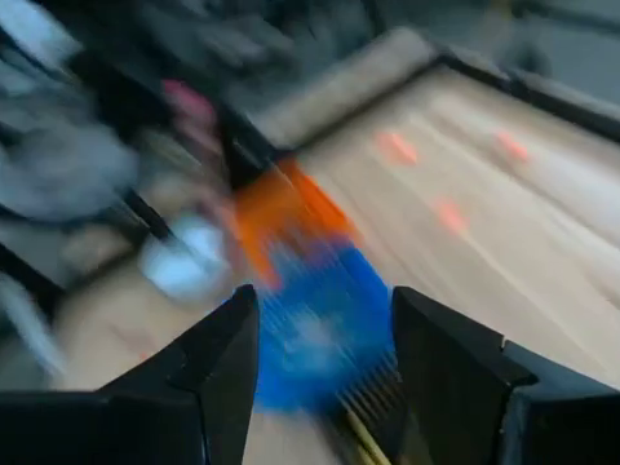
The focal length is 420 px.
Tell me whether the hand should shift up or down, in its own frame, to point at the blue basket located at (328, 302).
down
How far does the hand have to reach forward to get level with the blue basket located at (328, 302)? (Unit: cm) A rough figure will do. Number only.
28
